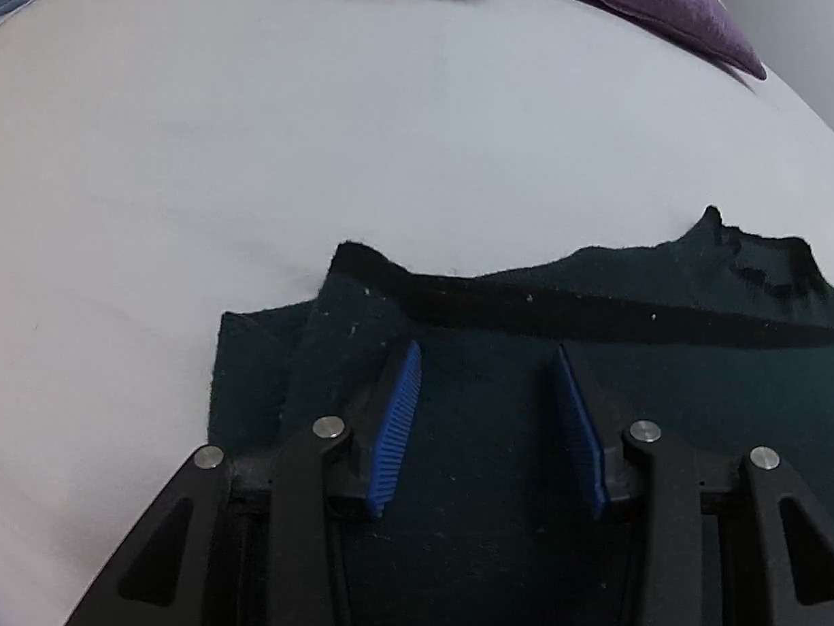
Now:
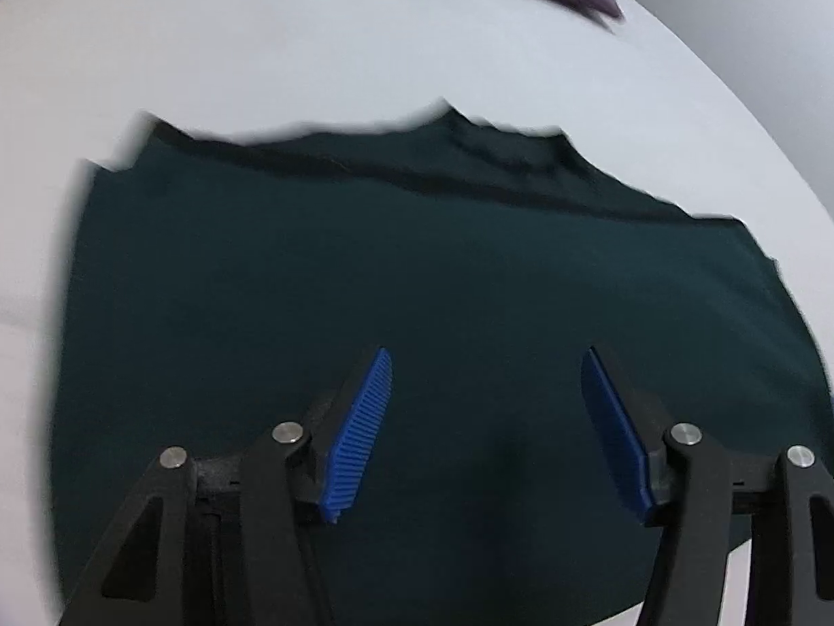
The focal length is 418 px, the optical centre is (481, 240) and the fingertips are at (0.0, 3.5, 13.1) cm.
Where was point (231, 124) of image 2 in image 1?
[455, 245]
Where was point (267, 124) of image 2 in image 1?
[507, 248]
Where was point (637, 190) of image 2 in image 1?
out of view
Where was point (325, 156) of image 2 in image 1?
[611, 295]
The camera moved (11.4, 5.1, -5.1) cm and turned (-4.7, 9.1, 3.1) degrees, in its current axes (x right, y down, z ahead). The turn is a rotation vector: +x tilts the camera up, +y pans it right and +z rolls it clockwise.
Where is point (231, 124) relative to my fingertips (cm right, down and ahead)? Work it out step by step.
Same point in image 1: (455, 245)
Lens distortion: too large to triangulate
Depth ≈ 20.6 cm
Right of the camera ≈ -14.6 cm
Down from the camera ≈ -6.8 cm
From the fingertips = (right, down, depth) - fingertips = (-14.6, -6.8, 20.6) - (0.0, 3.5, 13.1) = (-14.6, -10.3, 7.5) cm
Between the fingers? no
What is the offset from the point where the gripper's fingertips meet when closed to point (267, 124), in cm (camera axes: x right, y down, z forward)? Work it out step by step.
Same point in image 1: (507, 248)
Lens distortion: too large to triangulate
Depth ≈ 21.7 cm
Right of the camera ≈ -12.7 cm
Down from the camera ≈ -6.8 cm
From the fingertips = (right, down, depth) - fingertips = (-12.7, -6.8, 21.7) - (0.0, 3.5, 13.1) = (-12.7, -10.3, 8.6) cm
Between the fingers? no
